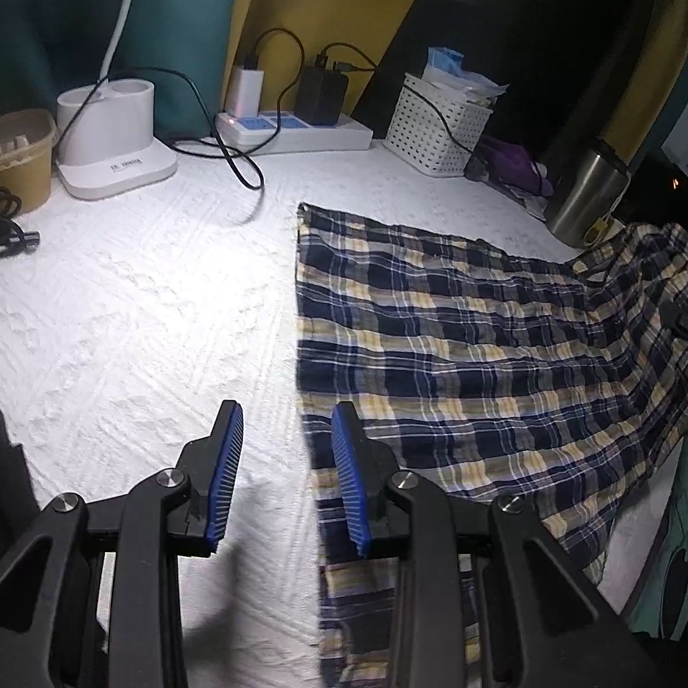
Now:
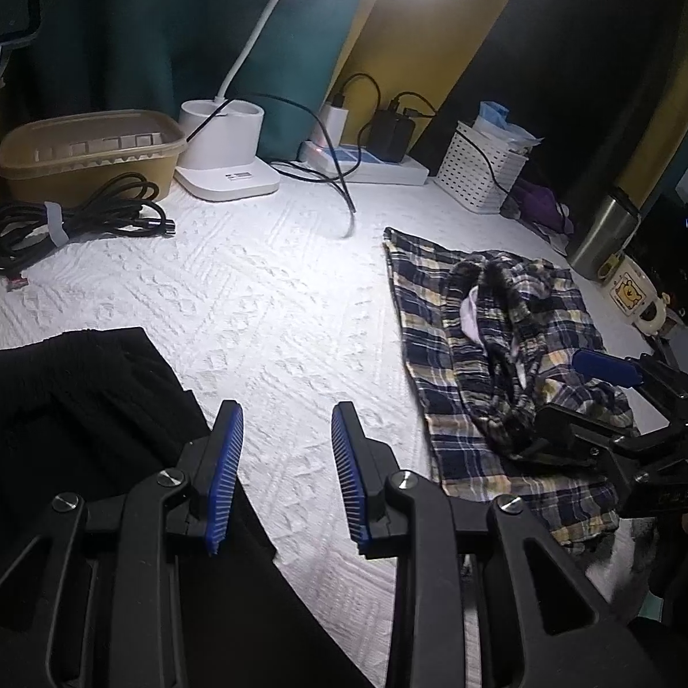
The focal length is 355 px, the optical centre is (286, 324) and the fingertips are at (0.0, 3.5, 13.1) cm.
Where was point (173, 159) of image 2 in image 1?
[42, 161]
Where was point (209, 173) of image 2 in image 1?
[92, 168]
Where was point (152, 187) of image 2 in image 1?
[15, 200]
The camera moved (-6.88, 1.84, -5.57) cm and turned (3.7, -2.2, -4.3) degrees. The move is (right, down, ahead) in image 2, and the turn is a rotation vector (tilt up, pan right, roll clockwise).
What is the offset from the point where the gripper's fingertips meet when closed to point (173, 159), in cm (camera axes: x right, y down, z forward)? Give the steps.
In image 1: (42, 161)
Lens distortion: too large to triangulate
Depth ≈ 26.4 cm
Right of the camera ≈ -9.5 cm
Down from the camera ≈ -13.9 cm
From the fingertips = (right, down, depth) − fingertips = (-9.5, -13.9, 26.4) − (0.0, 3.5, 13.1) = (-9.5, -17.4, 13.3) cm
Would closing now pinch that exact spot? no
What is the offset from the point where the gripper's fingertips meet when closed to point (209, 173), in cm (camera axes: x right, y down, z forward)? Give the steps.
In image 1: (92, 168)
Lens distortion: too large to triangulate
Depth ≈ 31.5 cm
Right of the camera ≈ -7.5 cm
Down from the camera ≈ -14.6 cm
From the fingertips = (right, down, depth) − fingertips = (-7.5, -14.6, 31.5) − (0.0, 3.5, 13.1) = (-7.5, -18.1, 18.4) cm
Would closing now pinch that exact spot? no
